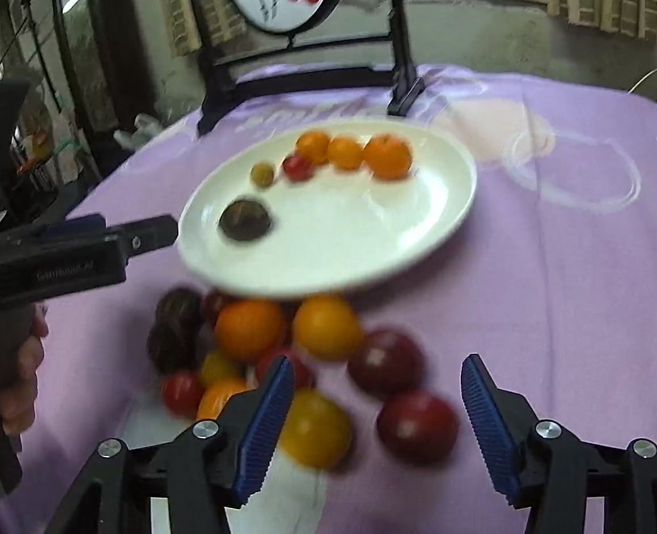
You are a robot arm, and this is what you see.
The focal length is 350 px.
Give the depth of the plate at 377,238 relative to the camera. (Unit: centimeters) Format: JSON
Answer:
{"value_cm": 26.0}
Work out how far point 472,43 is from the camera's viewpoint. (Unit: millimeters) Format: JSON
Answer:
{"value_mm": 822}
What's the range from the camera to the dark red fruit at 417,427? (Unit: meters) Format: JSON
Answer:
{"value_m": 0.134}
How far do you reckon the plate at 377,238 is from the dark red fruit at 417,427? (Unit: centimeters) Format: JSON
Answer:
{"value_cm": 15.4}
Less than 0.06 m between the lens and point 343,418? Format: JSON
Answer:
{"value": false}
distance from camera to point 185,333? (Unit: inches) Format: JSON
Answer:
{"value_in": 8.6}
